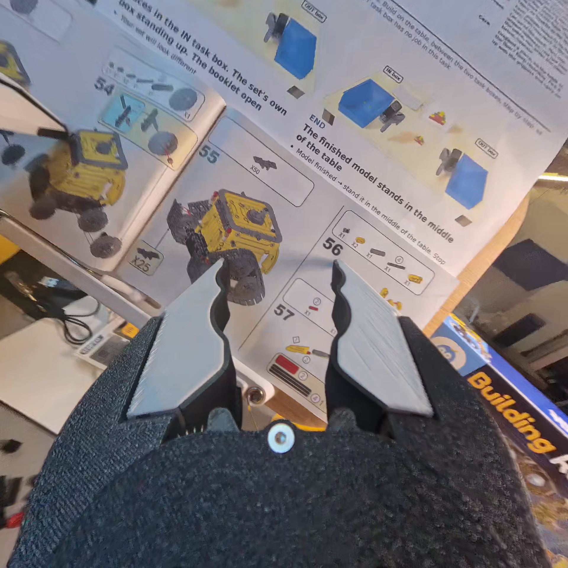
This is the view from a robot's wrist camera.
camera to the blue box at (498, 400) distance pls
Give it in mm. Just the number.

265

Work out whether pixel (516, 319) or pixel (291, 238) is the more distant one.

pixel (516, 319)

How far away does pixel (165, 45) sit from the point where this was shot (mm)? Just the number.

147

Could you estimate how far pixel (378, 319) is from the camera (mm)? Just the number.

89

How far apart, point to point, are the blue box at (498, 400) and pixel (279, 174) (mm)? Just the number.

333

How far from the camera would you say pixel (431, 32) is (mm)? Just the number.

151

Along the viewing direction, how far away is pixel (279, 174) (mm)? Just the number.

151

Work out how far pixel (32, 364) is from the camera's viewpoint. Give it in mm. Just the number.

230

